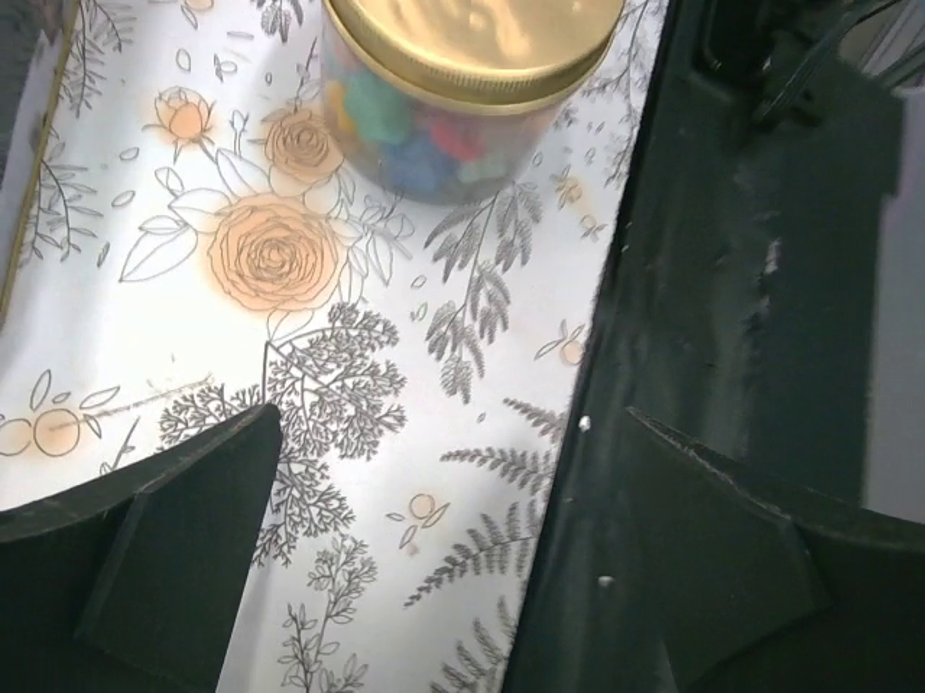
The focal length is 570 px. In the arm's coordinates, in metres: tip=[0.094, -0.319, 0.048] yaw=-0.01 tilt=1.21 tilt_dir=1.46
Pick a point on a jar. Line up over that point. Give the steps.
Jar: pixel (444, 90)
Spot straight below the gripper: (422, 437)
Gap right in the picture ≈ -0.010 m, after correcting for the viewing angle (in raw pixels, the point is right of the landing spot)
Gap up in the picture ≈ 0.077 m
Picture right, in the arm's axes = (cos(yaw), sin(yaw)) = (cos(-0.01), sin(-0.01)) = (1.000, -0.010)
Picture up, in the arm's axes = (-sin(yaw), cos(yaw)) = (0.010, 1.000)
Move = gap right * picture right + gap up * picture up = -0.010 * (1.000, -0.010) + 0.077 * (0.010, 1.000) = (-0.009, 0.077) m
Target = tip + move = (0.094, -0.319) + (-0.009, 0.077) = (0.085, -0.242) m
Distance to move = sqrt((-0.009)^2 + 0.077^2) = 0.078 m
Lined up before the move (within 0.02 m)? 0.078 >= 0.02, so no
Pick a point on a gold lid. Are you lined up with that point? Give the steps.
Gold lid: pixel (506, 57)
Spot straight below the gripper: (422, 437)
Gap right in the picture ≈ 0.003 m
Gap up in the picture ≈ 0.083 m
Picture right, in the arm's axes = (cos(yaw), sin(yaw)) = (cos(-0.01), sin(-0.01)) = (1.000, -0.010)
Picture up, in the arm's axes = (-sin(yaw), cos(yaw)) = (0.010, 1.000)
Move = gap right * picture right + gap up * picture up = 0.003 * (1.000, -0.010) + 0.083 * (0.010, 1.000) = (0.004, 0.083) m
Target = tip + move = (0.094, -0.319) + (0.004, 0.083) = (0.098, -0.236) m
Distance to move = sqrt(0.004^2 + 0.083^2) = 0.083 m
Lined up (within 0.02 m)? 0.083 >= 0.02, so no
